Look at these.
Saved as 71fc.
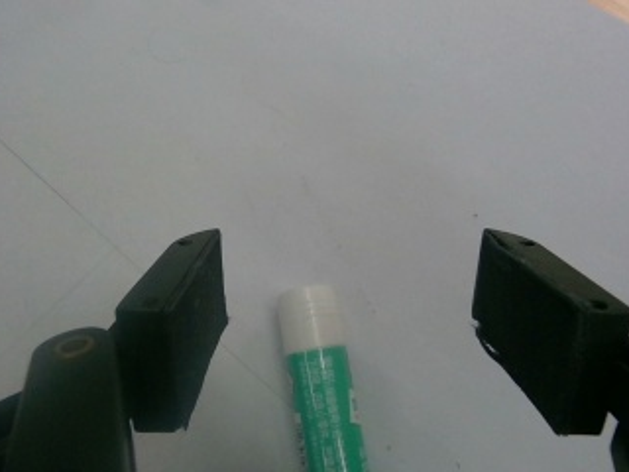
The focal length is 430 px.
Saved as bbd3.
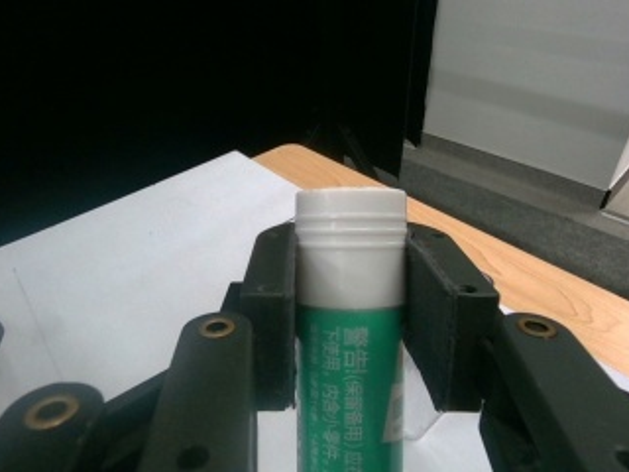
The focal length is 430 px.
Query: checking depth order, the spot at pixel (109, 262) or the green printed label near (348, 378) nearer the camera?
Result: The green printed label near (348, 378).
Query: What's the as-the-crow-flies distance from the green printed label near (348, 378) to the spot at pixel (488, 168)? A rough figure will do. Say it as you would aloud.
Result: One thousand eight hundred seventy-nine millimetres.
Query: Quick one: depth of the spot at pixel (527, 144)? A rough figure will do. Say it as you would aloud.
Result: One thousand six hundred twenty-nine millimetres.
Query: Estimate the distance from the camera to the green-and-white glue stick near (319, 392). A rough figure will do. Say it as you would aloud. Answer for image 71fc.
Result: One hundred sixty-five millimetres.
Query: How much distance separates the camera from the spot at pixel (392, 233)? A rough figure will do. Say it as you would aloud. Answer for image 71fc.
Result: Two hundred sixteen millimetres.
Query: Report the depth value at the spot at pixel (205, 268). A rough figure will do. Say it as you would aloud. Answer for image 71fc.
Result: Eighty-seven millimetres.
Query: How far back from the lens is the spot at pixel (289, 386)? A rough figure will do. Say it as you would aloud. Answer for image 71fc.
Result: One hundred eighty-nine millimetres.
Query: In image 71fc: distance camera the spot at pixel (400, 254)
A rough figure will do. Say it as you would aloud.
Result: Two hundred thirteen millimetres.
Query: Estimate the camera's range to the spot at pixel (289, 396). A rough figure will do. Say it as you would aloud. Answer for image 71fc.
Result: One hundred eighty-eight millimetres.
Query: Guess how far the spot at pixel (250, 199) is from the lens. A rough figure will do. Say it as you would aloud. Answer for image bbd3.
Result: Four hundred ninety-nine millimetres.
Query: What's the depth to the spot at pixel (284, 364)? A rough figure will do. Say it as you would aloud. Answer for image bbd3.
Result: Seventy-six millimetres.
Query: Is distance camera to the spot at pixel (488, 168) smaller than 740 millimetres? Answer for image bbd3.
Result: No.
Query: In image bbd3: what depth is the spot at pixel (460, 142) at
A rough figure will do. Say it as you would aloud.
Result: One thousand eight hundred sixty-two millimetres.
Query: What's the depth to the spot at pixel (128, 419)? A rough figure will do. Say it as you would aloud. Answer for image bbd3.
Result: Sixty-four millimetres.
